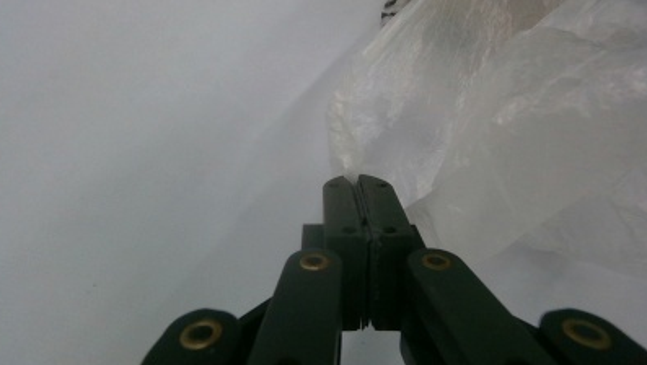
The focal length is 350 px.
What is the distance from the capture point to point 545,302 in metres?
0.14

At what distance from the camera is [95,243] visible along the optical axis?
5.71 inches

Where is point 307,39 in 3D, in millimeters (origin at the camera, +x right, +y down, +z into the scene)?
(-9, -83, 204)

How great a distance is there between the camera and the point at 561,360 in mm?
53

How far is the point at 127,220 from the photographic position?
0.15 meters

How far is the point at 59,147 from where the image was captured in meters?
0.17

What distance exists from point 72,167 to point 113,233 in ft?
0.14

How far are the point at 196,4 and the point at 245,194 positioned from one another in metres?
0.14

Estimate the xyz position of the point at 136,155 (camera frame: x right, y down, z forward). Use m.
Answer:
(-0.089, -0.013, 0.165)

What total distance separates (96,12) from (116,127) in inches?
3.75

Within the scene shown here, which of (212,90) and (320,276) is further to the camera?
(212,90)

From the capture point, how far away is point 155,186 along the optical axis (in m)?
0.16

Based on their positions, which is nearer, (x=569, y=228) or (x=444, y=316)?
(x=444, y=316)

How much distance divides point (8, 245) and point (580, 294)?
23.4 cm

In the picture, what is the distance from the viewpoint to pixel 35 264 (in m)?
0.14

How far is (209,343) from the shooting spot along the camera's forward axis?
0.06 m

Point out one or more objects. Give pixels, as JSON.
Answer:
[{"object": "bag", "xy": [504, 134]}]

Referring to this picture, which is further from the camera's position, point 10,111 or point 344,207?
point 10,111
